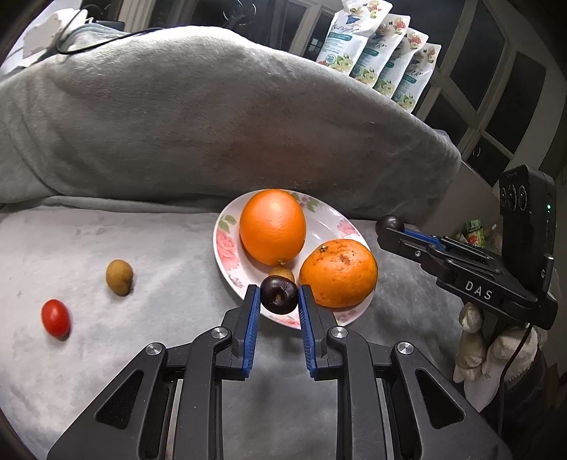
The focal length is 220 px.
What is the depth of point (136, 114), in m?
0.144
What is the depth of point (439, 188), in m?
0.344
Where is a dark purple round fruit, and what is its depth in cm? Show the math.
Pixel: (278, 293)
Edge pixels: (279, 275), (279, 314)
Span in pixels = 314 - 275 = 39 px
True span ≈ 2.3 cm
Depth = focal length * true span / span in pixels = 220 * 2.3 / 39 = 13.0 cm
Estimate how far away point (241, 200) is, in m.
0.242
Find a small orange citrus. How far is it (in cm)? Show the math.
Pixel: (272, 225)
Edge pixels: (272, 189), (272, 265)
Span in pixels = 265 - 189 = 76 px
True span ≈ 7.2 cm
Depth = focal length * true span / span in pixels = 220 * 7.2 / 76 = 20.8 cm
